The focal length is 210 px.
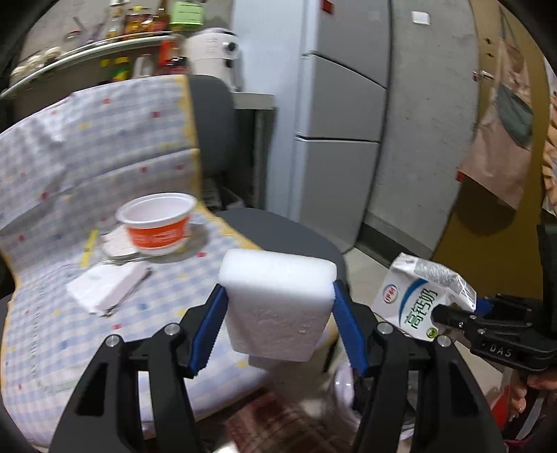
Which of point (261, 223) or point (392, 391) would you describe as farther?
point (261, 223)

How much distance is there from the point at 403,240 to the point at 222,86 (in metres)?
1.082

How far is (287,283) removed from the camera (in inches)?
4.68

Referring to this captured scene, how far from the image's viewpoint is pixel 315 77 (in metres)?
0.482

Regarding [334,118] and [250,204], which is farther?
[250,204]

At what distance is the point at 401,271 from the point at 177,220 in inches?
12.46

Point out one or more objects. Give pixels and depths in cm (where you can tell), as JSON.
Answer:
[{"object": "checked cover", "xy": [87, 167]}, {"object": "chair", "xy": [213, 128], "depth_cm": 45.2}, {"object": "white foam block", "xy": [277, 303], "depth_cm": 12.1}, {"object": "grey refrigerator", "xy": [341, 115], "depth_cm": 62.3}, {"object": "white paper wad", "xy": [104, 286], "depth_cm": 25.6}, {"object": "white appliance", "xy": [214, 52]}]

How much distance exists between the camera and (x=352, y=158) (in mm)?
775

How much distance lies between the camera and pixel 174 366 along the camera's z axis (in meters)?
0.053

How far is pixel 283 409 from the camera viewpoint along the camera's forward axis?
231 millimetres

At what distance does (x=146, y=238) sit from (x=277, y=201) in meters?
0.555

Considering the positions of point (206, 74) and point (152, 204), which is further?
point (206, 74)

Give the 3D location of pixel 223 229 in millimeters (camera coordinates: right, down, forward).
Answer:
(-113, -12, 436)

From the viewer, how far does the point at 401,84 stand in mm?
716

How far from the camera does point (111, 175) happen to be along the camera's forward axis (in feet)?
1.073

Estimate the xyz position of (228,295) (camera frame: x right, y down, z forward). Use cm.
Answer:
(-2.9, 3.5, 12.1)

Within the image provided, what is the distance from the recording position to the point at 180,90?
1.244 feet

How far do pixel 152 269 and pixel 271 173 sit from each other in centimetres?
56.7
